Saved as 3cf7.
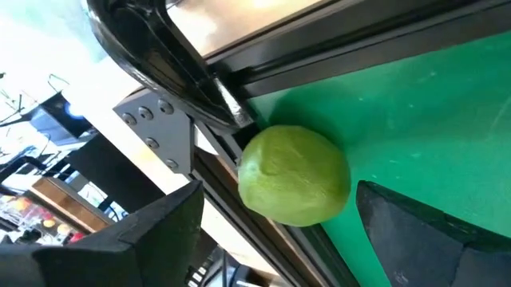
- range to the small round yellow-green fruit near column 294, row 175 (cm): 10.3
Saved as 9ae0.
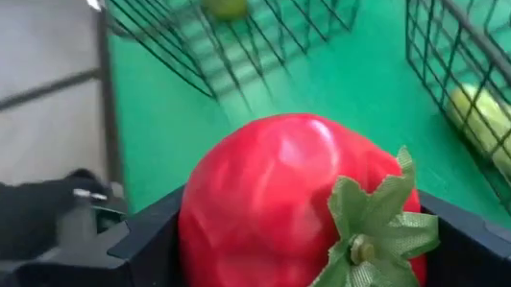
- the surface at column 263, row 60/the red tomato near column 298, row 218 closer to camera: red tomato near column 298, row 218
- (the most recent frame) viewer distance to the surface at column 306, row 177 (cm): 7.0
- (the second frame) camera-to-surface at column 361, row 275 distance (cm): 6.8
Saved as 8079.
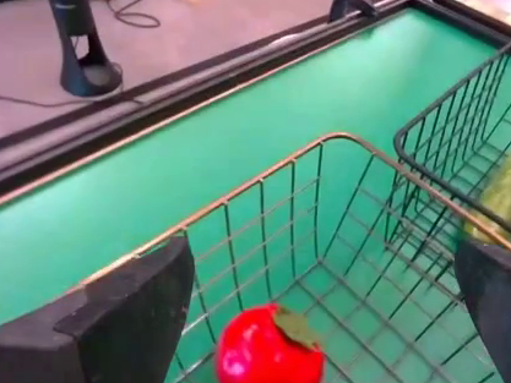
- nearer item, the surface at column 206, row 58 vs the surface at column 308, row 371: surface at column 308, row 371
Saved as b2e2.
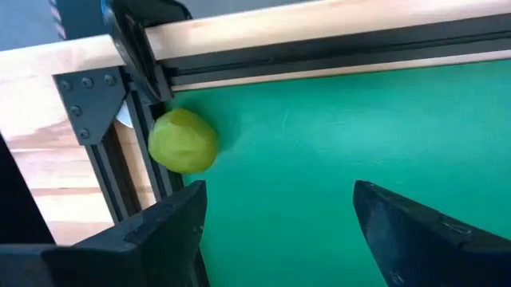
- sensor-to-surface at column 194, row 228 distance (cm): 9.1
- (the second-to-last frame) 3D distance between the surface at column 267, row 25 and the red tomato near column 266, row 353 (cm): 241.3
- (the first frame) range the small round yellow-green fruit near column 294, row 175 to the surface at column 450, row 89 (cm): 6.3
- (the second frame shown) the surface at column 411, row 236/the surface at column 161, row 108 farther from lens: surface at column 161, row 108
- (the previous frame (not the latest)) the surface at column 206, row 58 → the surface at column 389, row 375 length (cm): 204.6
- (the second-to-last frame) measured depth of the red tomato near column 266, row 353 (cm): 23.5
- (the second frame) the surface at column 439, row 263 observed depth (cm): 7.6
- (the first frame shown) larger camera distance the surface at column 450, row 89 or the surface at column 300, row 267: surface at column 300, row 267
